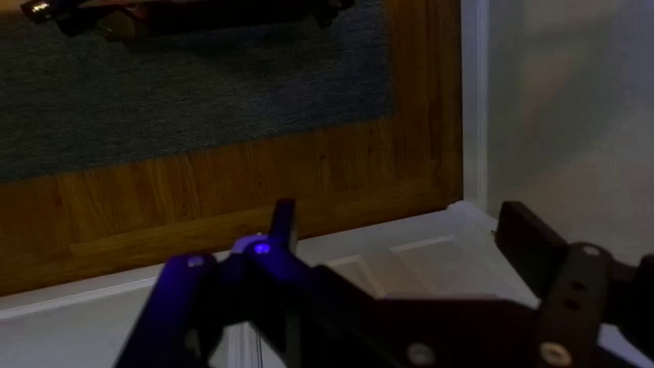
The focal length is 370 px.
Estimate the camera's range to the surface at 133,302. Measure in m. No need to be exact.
1.16 meters
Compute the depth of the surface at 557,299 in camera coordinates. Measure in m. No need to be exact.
0.09 meters
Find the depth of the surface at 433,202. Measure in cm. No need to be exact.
155 centimeters
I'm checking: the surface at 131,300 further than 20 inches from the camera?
yep
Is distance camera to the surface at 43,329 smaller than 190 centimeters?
yep
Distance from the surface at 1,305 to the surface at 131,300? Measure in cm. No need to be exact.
45 centimeters
